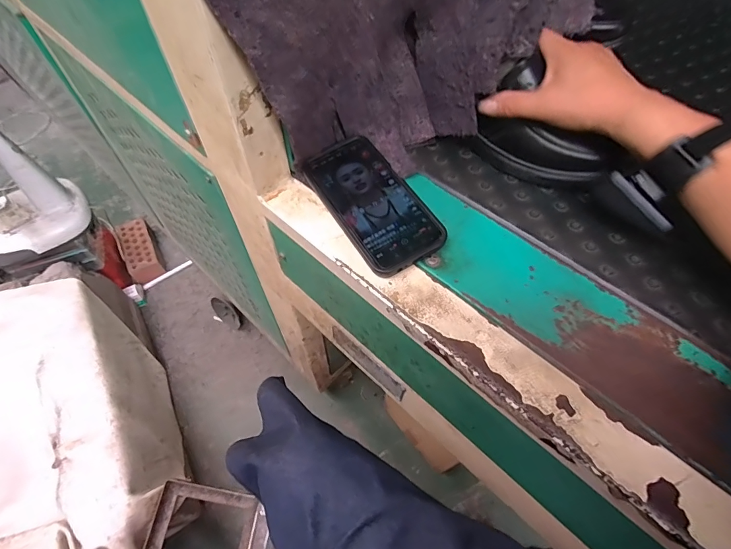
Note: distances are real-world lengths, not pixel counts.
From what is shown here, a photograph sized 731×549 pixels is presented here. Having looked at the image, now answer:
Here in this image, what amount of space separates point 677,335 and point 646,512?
0.144 metres

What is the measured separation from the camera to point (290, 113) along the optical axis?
345 millimetres

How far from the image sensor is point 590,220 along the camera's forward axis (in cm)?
43.9

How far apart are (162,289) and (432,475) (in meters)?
1.086

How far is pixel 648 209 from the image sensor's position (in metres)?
0.388

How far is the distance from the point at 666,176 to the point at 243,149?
0.378 meters

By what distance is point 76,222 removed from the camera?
107.1 centimetres

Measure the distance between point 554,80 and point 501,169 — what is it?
99mm

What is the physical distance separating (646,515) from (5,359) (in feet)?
4.615

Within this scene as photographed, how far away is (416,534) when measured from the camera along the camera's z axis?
421 millimetres

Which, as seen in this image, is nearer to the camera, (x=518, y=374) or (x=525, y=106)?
(x=518, y=374)

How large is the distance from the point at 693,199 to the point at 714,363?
0.133m

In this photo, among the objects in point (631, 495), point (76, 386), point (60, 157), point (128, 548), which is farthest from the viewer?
point (60, 157)

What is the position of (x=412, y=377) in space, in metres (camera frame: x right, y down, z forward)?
(0.051, 0.116, 0.446)

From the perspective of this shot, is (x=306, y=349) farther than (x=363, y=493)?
Yes

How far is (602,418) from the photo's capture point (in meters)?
0.314

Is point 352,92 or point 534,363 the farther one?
point 352,92

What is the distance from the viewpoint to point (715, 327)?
38.4 cm

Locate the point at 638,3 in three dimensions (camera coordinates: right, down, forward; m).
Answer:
(0.413, -0.412, 0.654)

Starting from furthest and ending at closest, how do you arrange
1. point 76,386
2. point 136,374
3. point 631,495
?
point 136,374 > point 76,386 > point 631,495

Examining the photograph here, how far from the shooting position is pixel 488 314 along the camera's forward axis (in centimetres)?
35.7

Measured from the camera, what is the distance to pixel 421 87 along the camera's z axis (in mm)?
460

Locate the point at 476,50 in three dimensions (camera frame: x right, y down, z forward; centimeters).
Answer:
(11.0, -22.5, 41.6)
